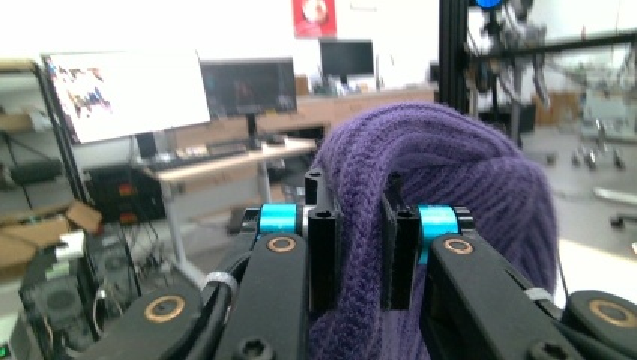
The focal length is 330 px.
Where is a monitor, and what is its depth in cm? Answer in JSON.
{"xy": [126, 93], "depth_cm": 145.0}
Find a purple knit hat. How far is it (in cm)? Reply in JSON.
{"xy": [463, 168], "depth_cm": 10.7}
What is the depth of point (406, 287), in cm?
8.8
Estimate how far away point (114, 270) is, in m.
1.461
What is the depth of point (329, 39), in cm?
328.1
